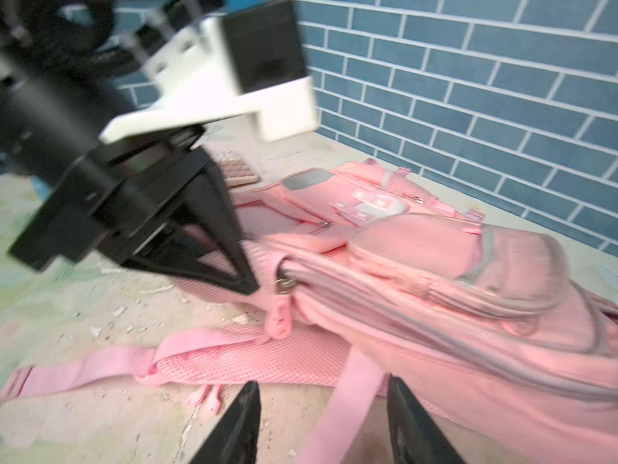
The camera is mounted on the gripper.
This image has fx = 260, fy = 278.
What's the distance from my viewpoint to the spot at pixel [547, 168]? Reply in plain English.
The camera is 44.9 cm from the spot at pixel [547, 168].
For this image, is the spot at pixel [173, 62] less than 20 cm away from the camera? Yes or no?
Yes
At what distance from the camera does the spot at pixel [30, 288] appear? Reply in plain English.
Somewhere near 30.9 cm.
Given the spot at pixel [486, 115] and the spot at pixel [469, 381], return the one closer to the camera. Reply in plain English.
That would be the spot at pixel [469, 381].
Estimate how far the spot at pixel [30, 288] lies from the spot at pixel [486, 115] in the physical scene. Reply in plain English.
Somewhere around 71.9 cm.
Depth reading at the spot at pixel [204, 226]? Reply in plain English.
Around 14.2 cm.
How far back from the lens is the spot at pixel [351, 205]? Reply in plain English.
Looks like 37.3 cm.
